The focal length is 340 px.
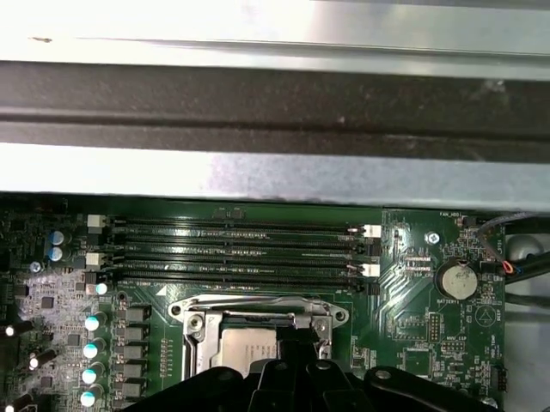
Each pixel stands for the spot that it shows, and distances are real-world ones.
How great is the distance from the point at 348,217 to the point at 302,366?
0.10 meters

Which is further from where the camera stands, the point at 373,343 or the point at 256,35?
the point at 256,35

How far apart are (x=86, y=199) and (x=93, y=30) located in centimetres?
11.6

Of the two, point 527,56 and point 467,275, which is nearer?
point 467,275

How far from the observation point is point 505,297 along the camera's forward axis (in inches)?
8.13

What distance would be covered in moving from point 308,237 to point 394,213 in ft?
0.17

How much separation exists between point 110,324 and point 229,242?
83 mm

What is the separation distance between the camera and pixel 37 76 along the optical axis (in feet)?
0.15

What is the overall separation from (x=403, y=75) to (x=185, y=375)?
192 mm

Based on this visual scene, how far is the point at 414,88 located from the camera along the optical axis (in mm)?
47

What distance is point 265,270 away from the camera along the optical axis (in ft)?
0.64

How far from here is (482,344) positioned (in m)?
0.20

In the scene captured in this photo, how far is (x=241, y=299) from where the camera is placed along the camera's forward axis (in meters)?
0.19

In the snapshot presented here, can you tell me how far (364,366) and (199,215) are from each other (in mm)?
128

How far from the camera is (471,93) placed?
0.05 m

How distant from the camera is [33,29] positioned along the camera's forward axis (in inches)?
8.79

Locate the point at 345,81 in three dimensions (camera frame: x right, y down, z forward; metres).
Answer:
(0.010, -0.018, 0.047)

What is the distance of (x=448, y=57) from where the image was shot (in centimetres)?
22.1

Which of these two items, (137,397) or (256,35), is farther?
(256,35)

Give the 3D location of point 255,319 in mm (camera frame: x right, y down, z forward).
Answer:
(-11, 61, 190)

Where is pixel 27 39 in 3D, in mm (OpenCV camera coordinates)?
(-164, -114, 223)
